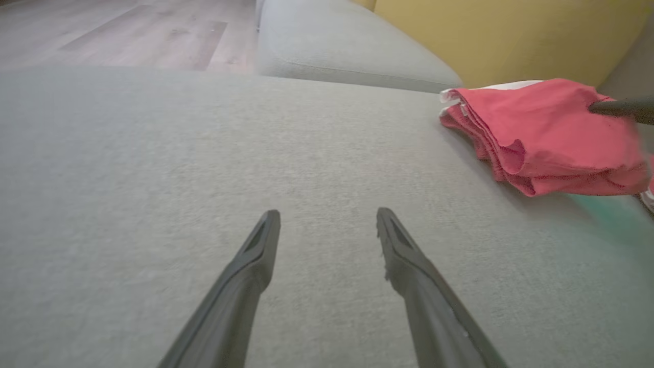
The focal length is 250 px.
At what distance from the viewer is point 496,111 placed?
0.863ft

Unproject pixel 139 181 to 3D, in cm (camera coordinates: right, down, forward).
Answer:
(-13.6, -1.0, 17.9)

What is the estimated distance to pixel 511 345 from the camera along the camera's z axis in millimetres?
151

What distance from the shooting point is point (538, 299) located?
0.571 ft

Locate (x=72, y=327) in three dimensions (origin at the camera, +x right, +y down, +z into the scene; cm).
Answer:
(-12.6, 6.6, 11.6)

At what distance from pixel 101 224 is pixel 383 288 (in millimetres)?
182

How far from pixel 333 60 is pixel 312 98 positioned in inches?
13.21

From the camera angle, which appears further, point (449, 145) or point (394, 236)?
point (449, 145)

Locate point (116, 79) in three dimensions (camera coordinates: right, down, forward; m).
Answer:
(-0.253, -0.139, 0.289)

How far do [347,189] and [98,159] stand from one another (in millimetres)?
196

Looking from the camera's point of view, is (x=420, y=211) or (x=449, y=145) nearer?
(x=420, y=211)

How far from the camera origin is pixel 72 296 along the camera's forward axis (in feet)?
0.406

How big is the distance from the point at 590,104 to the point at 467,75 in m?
0.568

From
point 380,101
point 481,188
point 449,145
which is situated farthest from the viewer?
point 380,101

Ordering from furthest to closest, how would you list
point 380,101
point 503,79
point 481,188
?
1. point 503,79
2. point 380,101
3. point 481,188

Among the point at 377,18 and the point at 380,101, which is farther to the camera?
the point at 377,18

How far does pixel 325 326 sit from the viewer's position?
138mm

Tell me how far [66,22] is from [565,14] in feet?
8.020

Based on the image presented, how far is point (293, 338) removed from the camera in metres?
0.132

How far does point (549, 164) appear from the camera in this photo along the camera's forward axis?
0.212 meters

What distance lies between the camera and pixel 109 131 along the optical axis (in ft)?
0.695

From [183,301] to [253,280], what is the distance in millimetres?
86

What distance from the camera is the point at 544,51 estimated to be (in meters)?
0.562
